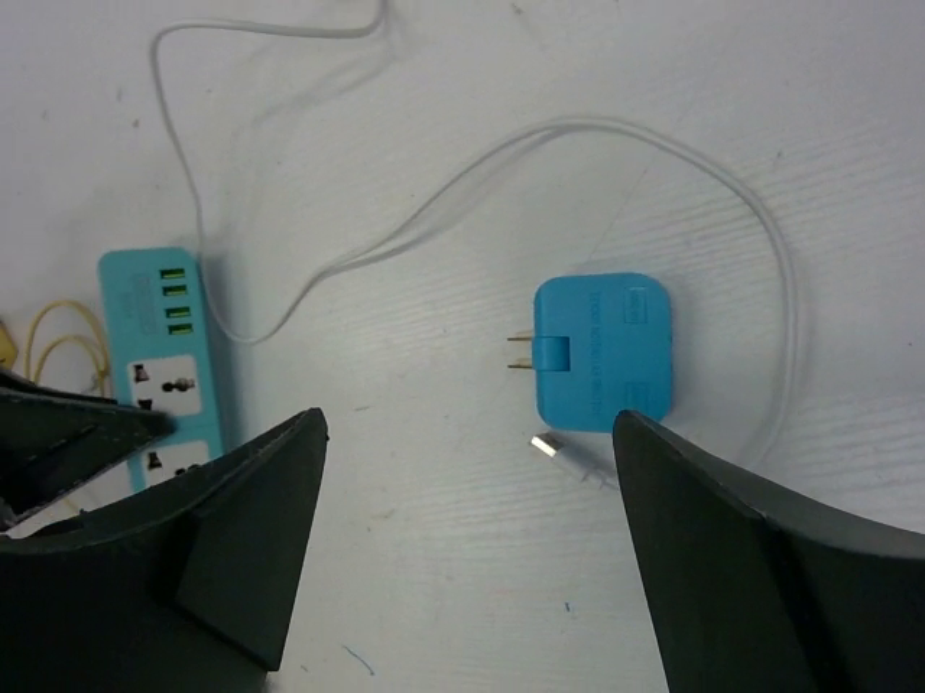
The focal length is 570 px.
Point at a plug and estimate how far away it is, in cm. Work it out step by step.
Position in the image: (606, 351)
Edge pixels: (588, 274), (593, 430)
Span in pixels = √((593 - 588)² + (430 - 274)²) = 156 px
True span ≈ 6.3 cm
Depth = focal length · true span / span in pixels = 570 · 6.3 / 156 = 23.0 cm
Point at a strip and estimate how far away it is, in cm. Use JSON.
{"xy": [164, 363], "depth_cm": 31.5}
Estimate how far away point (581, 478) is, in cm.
25.2
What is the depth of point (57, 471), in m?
0.284
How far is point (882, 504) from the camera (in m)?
0.203
